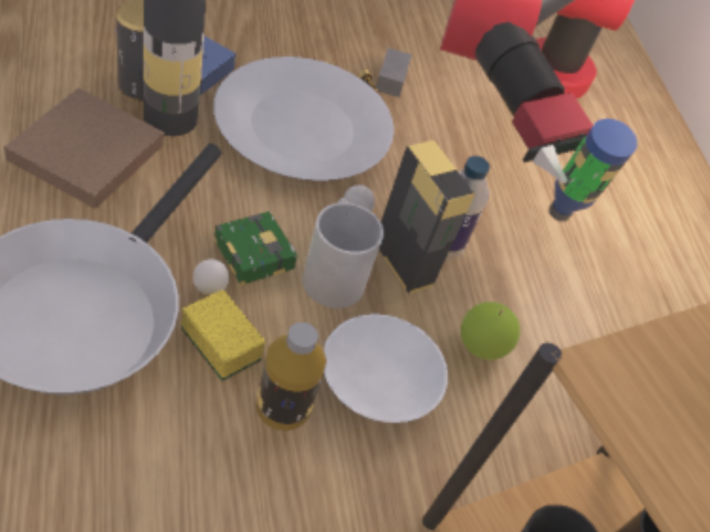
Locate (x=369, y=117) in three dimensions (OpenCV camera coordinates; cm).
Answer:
(2.0, -21.8, 126.9)

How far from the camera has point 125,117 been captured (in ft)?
3.757

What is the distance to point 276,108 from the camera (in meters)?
1.254

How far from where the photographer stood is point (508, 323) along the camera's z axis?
0.999 metres

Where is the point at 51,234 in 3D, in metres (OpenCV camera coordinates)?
(-0.358, -0.037, 0.983)

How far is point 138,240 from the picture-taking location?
0.988m

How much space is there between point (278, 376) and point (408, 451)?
7.51 inches

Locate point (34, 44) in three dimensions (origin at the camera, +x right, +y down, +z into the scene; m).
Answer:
(-0.469, -0.324, 1.241)

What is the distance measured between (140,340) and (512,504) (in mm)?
455

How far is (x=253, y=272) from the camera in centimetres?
102.6

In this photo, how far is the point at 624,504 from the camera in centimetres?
93.4

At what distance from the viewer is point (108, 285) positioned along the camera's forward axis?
987 millimetres

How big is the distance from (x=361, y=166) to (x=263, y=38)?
322 millimetres

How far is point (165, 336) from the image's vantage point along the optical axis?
0.913 m

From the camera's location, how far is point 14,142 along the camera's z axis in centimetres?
107.4
